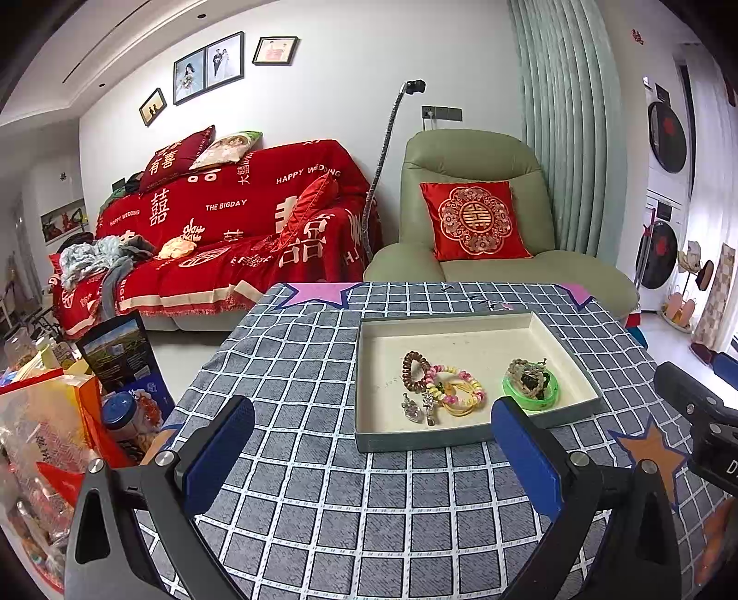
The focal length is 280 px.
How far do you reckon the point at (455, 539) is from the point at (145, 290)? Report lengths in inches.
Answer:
I'd say 61.1 inches.
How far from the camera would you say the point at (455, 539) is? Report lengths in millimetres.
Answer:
171 millimetres, roughly.
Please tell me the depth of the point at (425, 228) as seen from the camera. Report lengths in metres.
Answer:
About 1.144 metres.
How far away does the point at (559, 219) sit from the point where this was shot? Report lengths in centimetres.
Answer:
Estimated at 113.8 centimetres.
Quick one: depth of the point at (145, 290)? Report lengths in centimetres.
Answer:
Somewhere near 109.3 centimetres.
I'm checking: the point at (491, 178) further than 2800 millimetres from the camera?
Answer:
Nope
